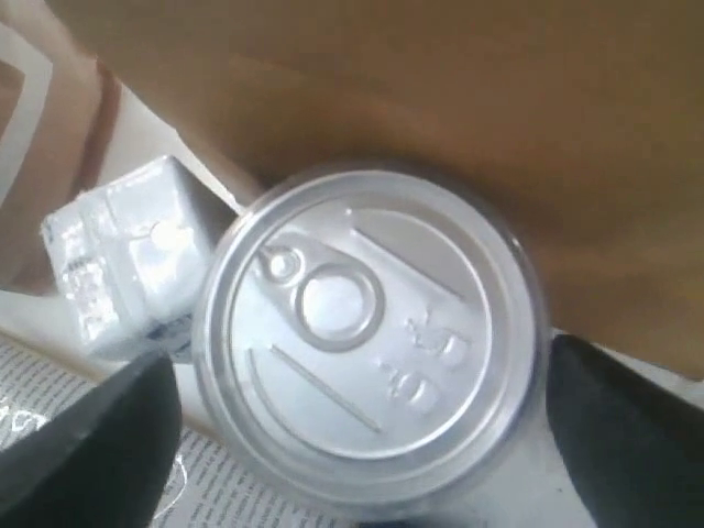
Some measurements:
EE-frame delta to the silver pull-tab lid at column 363, row 341	Right: 0.0 inches / up: 0.6 inches / back: 0.2 inches
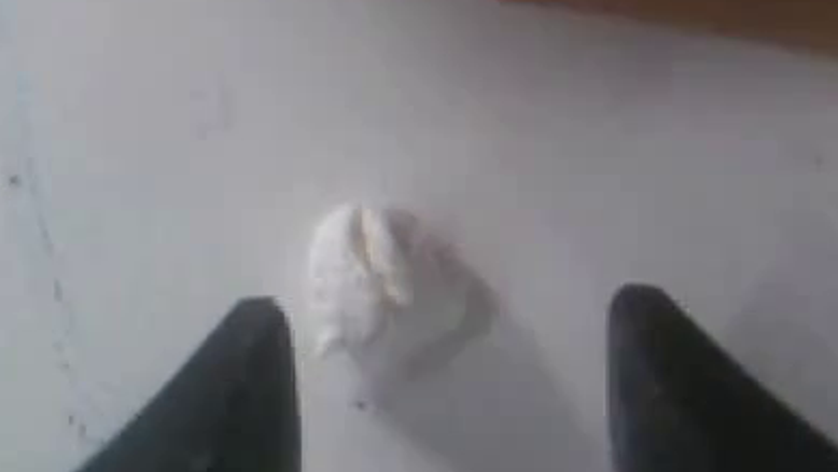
EE-frame delta to the crumpled white scrap at column 365, row 272	Left: 0.6 inches / up: 0.0 inches / forward: 1.1 inches
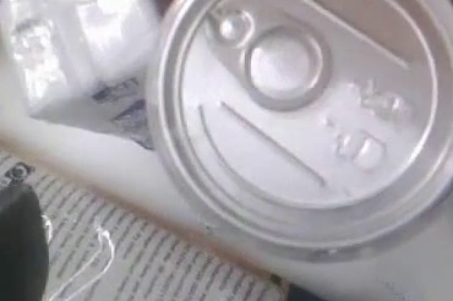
EE-frame delta to the silver lid at column 318, row 89	Right: 0.6 inches / up: 0.9 inches / forward: 0.7 inches
